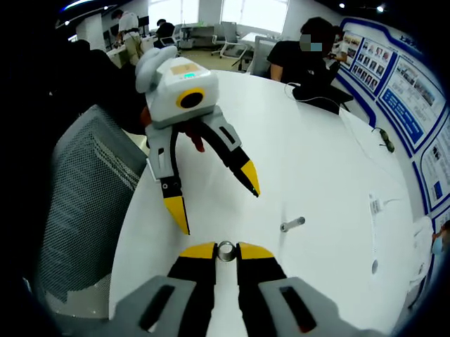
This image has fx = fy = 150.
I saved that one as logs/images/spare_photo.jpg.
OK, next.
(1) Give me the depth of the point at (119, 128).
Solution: 205 mm
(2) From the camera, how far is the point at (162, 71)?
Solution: 99 mm
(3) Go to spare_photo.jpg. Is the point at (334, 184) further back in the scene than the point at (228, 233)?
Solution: yes
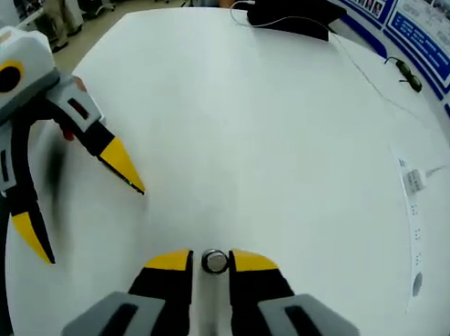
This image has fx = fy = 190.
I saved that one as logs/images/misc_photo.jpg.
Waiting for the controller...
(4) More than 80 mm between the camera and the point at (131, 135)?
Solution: yes
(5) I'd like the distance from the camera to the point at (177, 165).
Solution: 184 mm
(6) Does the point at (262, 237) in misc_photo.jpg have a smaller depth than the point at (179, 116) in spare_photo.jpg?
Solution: no
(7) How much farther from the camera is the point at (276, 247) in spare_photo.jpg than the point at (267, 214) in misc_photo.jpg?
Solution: 39 mm
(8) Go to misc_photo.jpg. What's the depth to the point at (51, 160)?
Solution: 165 mm
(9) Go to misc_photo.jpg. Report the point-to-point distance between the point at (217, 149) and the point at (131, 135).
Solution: 96 mm
